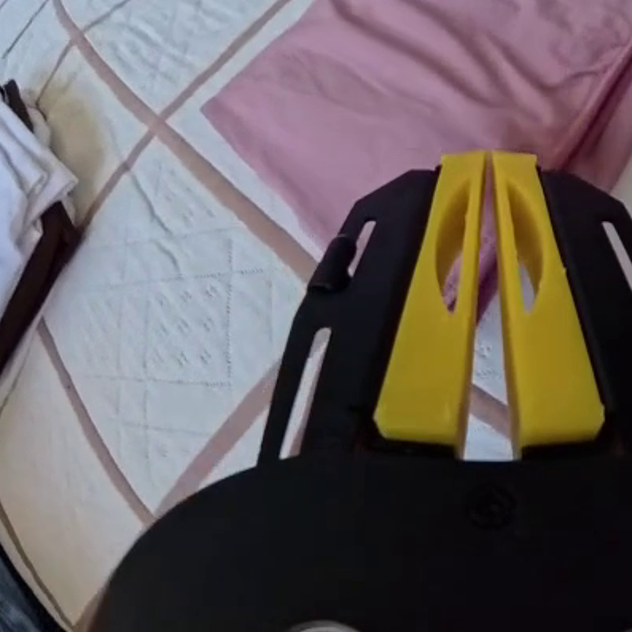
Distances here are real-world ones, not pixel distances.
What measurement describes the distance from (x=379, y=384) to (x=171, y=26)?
37.5 cm

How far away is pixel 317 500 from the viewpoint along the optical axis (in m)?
0.061

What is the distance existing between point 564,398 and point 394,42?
0.761ft

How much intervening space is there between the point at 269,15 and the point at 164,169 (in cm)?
13.2

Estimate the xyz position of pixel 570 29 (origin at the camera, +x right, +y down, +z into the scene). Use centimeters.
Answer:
(13.5, -15.4, 18.0)

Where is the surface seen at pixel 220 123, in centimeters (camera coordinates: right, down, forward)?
(-6.7, -11.7, 27.4)

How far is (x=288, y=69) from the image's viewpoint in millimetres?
254

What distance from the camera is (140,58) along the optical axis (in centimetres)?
33.4

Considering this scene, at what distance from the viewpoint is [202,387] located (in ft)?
0.852

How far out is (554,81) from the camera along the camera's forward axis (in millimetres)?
181

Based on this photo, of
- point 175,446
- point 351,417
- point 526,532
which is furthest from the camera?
point 175,446

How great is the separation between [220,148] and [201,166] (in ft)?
0.056

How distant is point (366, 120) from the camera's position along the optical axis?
0.225m

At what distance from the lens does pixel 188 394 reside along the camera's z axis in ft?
0.865

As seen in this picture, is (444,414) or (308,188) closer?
(444,414)

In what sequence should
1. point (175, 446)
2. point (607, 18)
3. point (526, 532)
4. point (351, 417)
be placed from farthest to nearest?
point (175, 446) > point (607, 18) > point (351, 417) > point (526, 532)

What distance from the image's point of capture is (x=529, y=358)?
7.1 cm

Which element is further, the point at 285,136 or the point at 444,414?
the point at 285,136

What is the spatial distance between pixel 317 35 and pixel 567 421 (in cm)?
26.9

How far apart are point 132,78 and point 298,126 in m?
0.188

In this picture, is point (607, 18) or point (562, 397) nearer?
point (562, 397)

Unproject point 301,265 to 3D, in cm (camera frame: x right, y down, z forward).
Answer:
(-0.8, -2.6, 23.8)

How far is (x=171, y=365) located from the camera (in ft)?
0.892
